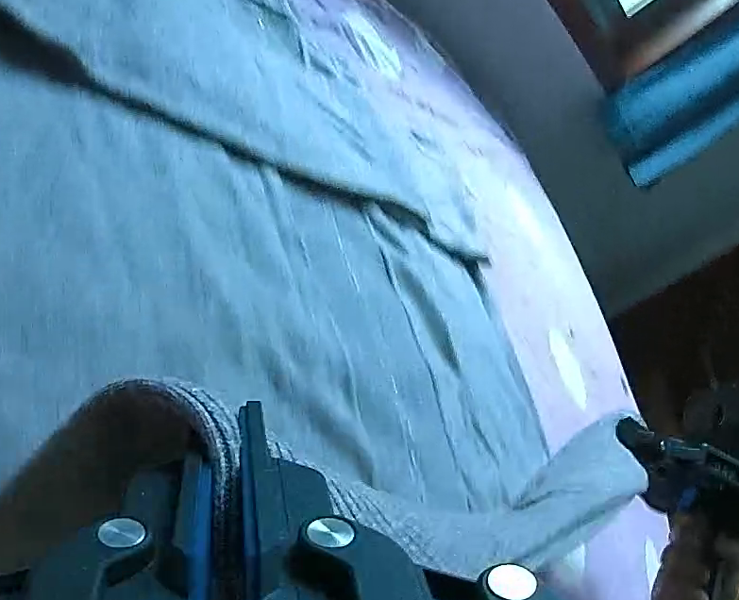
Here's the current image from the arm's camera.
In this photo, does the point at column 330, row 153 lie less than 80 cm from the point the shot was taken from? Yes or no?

yes

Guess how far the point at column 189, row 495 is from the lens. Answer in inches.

The camera is 3.3 in from the point at column 189, row 495.

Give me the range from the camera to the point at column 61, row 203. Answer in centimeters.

Estimated at 18.2 cm.

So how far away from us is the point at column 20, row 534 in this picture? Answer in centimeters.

Close to 11.9 cm.

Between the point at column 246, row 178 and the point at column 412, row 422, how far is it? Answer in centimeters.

About 15.6 cm apart.

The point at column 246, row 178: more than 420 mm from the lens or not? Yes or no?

no

